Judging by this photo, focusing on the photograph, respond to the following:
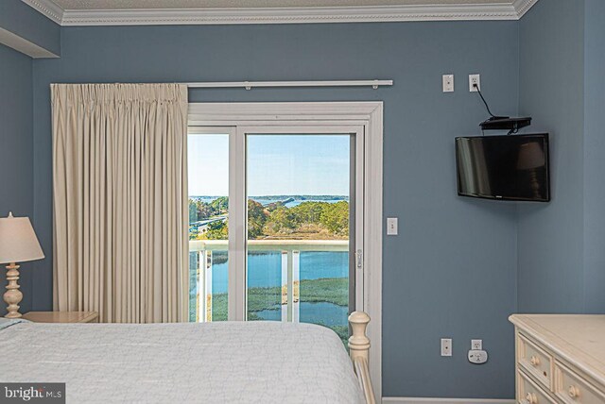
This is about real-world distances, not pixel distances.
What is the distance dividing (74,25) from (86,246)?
1.50m

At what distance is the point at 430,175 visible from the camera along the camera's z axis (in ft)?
13.3

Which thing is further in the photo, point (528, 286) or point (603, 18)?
point (528, 286)

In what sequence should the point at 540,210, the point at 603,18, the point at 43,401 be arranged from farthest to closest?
1. the point at 540,210
2. the point at 603,18
3. the point at 43,401

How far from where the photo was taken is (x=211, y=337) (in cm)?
257

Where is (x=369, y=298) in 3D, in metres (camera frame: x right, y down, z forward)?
(0.45, 0.65, 4.11)

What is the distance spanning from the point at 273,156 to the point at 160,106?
83 centimetres

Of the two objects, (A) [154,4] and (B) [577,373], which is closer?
(B) [577,373]

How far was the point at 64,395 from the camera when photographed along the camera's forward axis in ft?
6.26

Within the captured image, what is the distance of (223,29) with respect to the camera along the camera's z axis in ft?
13.5

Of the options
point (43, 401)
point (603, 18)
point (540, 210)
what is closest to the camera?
point (43, 401)

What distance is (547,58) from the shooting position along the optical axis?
346 centimetres

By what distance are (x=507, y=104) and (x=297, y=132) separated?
140 centimetres

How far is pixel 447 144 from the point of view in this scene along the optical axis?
4.05 metres

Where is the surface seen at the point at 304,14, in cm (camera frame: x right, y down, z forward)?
(2, -124, 404)

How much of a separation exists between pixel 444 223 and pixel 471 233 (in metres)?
0.19

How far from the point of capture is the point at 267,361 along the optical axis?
2252mm

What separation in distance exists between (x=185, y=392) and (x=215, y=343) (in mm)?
570

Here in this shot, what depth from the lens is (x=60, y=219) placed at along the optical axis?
4.06 m

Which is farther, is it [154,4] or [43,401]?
[154,4]

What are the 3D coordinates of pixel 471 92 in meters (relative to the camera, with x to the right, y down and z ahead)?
(1.11, -0.73, 4.03)

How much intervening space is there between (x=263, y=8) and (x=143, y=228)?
1655mm

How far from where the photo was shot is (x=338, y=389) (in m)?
2.00
